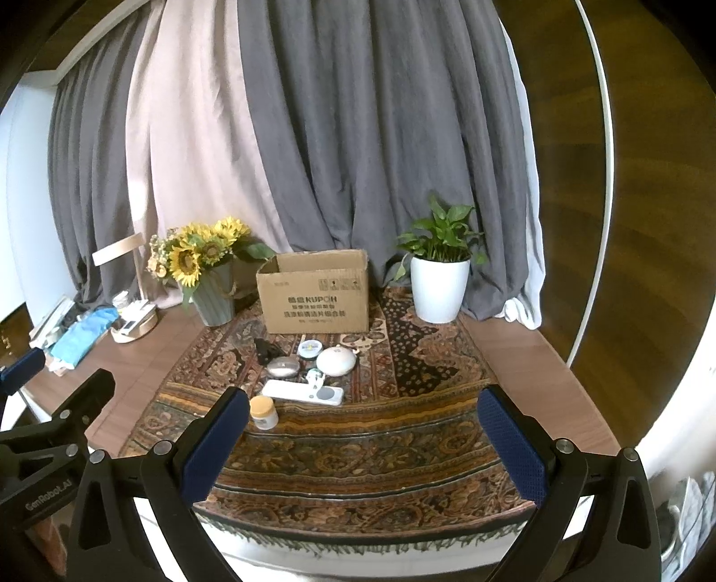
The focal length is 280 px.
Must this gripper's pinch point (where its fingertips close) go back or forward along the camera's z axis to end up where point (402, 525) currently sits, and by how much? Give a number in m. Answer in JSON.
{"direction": "forward", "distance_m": 0.108}

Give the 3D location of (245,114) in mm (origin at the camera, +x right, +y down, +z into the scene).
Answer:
(-324, -539, 579)

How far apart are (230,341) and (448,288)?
0.506 meters

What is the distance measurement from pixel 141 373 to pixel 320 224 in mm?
584

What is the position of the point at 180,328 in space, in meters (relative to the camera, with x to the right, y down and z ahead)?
(-0.507, 0.059, 0.649)

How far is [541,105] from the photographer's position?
38.3 cm

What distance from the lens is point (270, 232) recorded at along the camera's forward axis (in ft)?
2.366

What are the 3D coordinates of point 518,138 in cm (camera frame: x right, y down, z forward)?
(33.5, -36.3, 44.0)

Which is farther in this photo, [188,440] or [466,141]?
[466,141]

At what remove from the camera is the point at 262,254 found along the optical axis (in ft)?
2.231

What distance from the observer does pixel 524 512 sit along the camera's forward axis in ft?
0.717

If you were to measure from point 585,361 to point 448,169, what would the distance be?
49.2 centimetres

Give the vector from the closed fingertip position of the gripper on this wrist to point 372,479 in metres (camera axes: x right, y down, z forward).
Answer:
(0.011, 0.178, 0.169)

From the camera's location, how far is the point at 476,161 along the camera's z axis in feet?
1.604

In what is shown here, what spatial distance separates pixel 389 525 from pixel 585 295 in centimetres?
49.5

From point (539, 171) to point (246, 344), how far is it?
0.775 metres

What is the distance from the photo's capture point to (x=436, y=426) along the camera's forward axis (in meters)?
0.369

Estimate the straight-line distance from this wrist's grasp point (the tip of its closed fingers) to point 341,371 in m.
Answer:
0.353

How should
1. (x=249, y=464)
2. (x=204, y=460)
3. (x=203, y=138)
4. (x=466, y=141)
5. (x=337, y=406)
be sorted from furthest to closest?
(x=203, y=138), (x=466, y=141), (x=337, y=406), (x=249, y=464), (x=204, y=460)

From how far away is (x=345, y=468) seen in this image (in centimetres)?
31.4

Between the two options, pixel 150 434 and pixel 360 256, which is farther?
pixel 360 256

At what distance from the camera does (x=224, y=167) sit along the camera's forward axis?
23.25 inches

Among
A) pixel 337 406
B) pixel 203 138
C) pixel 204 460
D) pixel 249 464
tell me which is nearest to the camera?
pixel 204 460

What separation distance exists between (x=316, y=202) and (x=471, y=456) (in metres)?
0.638

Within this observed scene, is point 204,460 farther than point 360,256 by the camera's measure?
No

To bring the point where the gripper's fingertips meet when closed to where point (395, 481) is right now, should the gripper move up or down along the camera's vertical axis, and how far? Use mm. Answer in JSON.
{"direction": "down", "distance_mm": 179}

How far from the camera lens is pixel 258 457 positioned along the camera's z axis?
0.323 m
